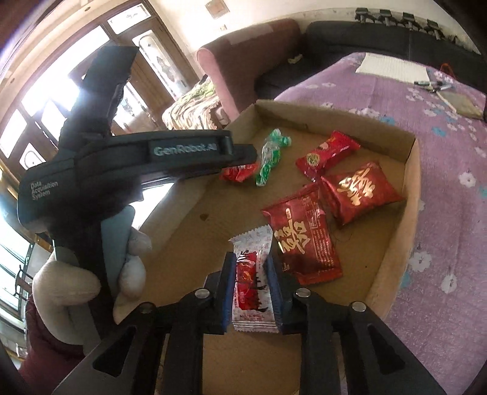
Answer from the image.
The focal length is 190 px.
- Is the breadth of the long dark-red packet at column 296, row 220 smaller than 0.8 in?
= No.
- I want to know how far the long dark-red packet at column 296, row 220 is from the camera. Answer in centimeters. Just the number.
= 13.3
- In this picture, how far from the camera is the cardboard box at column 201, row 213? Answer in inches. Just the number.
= 7.8
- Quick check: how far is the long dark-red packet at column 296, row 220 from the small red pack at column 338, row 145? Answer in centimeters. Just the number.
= 9.2
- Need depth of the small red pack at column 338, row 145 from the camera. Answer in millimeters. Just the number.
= 161
